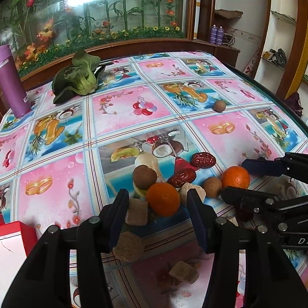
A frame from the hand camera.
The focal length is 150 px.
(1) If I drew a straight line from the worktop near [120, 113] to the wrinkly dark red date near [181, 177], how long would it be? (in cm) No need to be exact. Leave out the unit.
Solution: 15
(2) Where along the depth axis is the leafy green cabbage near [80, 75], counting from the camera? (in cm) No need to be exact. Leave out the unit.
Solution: 24
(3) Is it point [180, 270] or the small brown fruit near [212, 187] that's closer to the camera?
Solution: point [180, 270]
